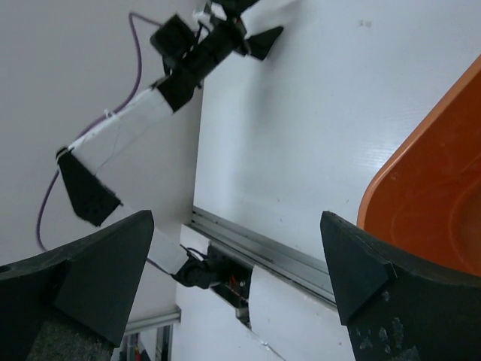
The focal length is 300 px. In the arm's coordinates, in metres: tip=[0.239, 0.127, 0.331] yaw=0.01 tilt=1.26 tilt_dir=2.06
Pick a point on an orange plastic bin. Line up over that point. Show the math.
Orange plastic bin: pixel (432, 192)
Going straight down, the gripper lands at: (468, 217)
Gap right in the picture ≈ -0.003 m
Gap up in the picture ≈ 0.024 m
Picture right, in the arm's axes = (cos(yaw), sin(yaw)) = (cos(0.01), sin(0.01)) = (1.000, 0.010)
Picture up, in the arm's axes = (-sin(yaw), cos(yaw)) = (-0.010, 1.000)
Move = gap right × picture right + gap up × picture up = -0.003 × (1.000, 0.010) + 0.024 × (-0.010, 1.000) = (-0.003, 0.024) m
New position = tip + move = (0.239, 0.127) + (-0.003, 0.024) = (0.236, 0.151) m
Length of the move = √((-0.003)² + 0.024²) = 0.024 m
Lined up before the move (within 0.02 m)? 0.024 ≥ 0.02, so no
